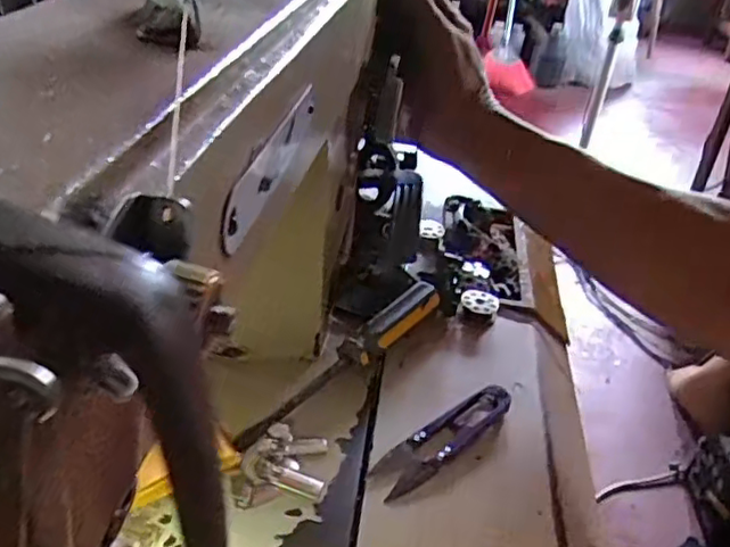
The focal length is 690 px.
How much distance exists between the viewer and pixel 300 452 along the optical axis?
1.147 ft

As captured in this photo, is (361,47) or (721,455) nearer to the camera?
(361,47)

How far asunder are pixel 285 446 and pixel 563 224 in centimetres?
23.2

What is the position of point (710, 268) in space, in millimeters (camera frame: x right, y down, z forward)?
(203, -3, 416)

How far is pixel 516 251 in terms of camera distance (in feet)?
1.785

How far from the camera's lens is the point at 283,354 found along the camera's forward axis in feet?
1.342

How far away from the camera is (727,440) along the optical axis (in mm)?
1287

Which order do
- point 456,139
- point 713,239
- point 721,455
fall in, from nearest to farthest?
point 713,239, point 456,139, point 721,455

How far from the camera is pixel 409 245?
1.707ft

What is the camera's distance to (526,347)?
44.9 centimetres

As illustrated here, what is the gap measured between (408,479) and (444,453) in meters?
0.025

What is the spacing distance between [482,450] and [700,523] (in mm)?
1083

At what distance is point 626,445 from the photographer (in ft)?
4.912

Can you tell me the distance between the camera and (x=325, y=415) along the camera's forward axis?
0.374 m

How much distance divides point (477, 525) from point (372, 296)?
175 millimetres

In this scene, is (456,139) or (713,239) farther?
(456,139)

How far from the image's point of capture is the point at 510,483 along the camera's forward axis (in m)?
0.355

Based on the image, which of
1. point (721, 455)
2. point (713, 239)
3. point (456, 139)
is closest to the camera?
point (713, 239)

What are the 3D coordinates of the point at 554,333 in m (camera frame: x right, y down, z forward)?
(0.128, 0.041, 0.476)

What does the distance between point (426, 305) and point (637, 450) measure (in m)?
1.221

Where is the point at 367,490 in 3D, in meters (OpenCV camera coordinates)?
(0.001, 0.106, 0.339)

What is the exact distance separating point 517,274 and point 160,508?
310 mm

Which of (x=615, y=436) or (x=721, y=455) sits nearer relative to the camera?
(x=721, y=455)
